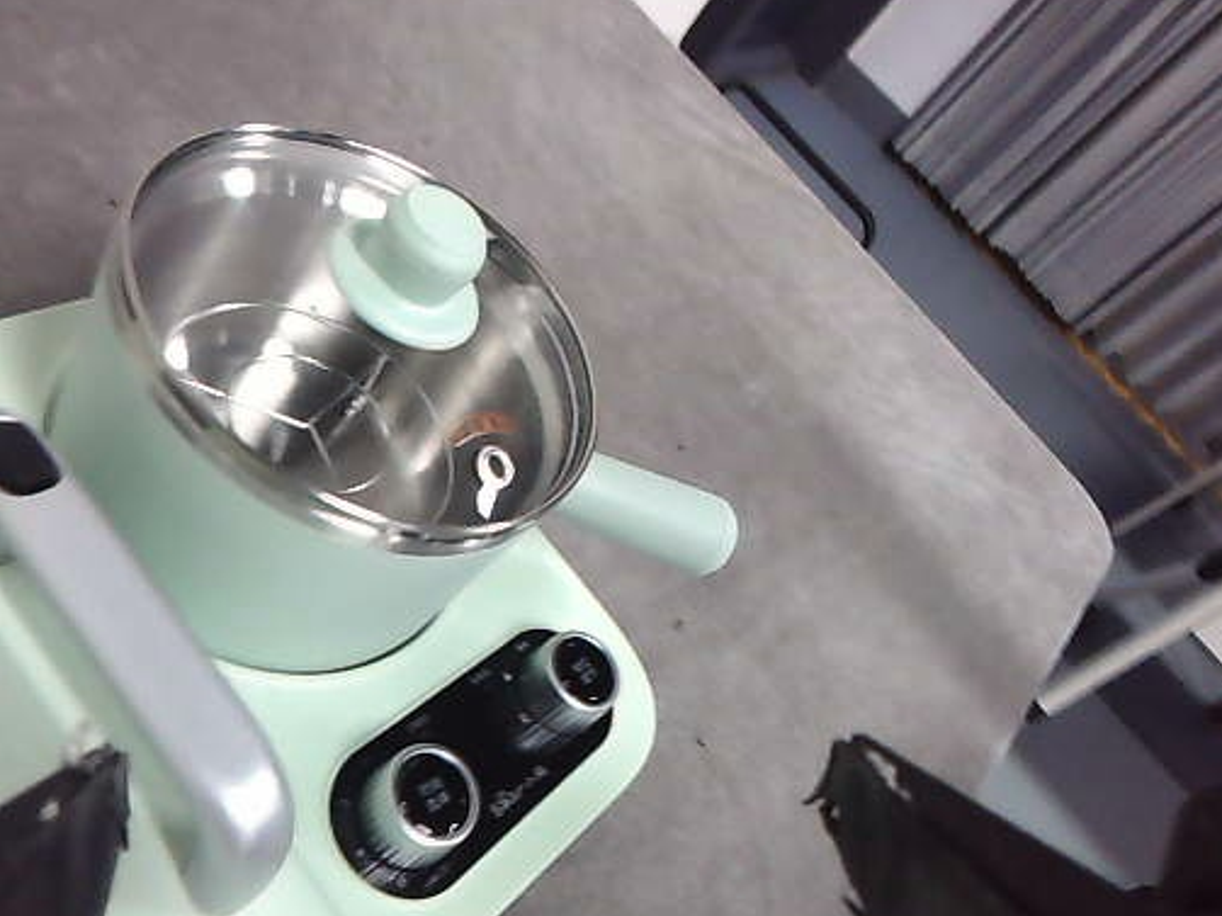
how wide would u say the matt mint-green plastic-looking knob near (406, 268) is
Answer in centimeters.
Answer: approx. 4.3 cm
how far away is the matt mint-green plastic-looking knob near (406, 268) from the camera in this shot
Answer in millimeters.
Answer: approx. 306 mm
